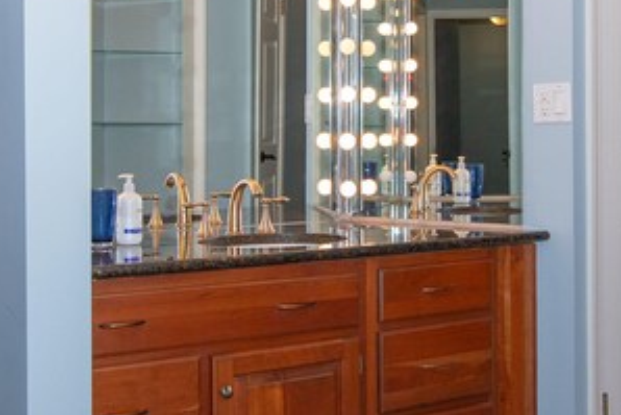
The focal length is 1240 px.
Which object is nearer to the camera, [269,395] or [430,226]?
[269,395]

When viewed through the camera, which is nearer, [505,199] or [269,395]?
[269,395]

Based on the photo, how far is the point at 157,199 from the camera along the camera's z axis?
3.20 meters

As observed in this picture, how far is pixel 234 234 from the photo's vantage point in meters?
3.31

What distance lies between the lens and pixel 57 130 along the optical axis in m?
2.37

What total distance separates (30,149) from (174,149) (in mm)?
924

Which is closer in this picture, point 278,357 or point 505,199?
point 278,357

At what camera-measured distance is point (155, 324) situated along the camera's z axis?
2.69 m

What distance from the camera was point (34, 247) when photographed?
7.75 feet

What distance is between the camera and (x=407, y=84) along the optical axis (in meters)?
3.71

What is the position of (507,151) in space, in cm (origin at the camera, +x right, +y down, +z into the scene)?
(56, -16, 353)

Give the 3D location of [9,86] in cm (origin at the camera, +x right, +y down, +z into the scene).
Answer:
(-58, -23, 239)

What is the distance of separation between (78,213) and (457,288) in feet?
3.87

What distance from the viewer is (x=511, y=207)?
354cm

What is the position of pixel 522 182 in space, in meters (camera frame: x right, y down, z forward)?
(0.59, -0.07, 3.48)

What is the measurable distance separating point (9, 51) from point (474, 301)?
4.76 ft

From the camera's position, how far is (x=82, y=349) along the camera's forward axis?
8.04 ft

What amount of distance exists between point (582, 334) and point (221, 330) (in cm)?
111

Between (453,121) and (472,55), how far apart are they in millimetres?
208

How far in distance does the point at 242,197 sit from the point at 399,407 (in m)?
0.71

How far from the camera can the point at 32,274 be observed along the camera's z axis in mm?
2365
